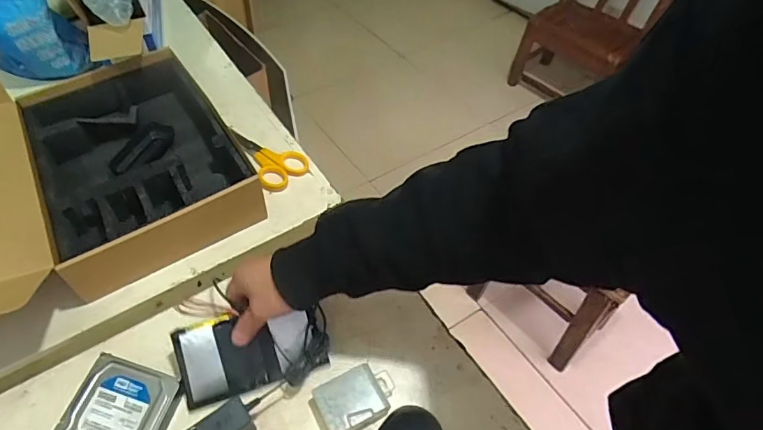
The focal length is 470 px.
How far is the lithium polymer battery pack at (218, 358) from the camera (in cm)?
50.1
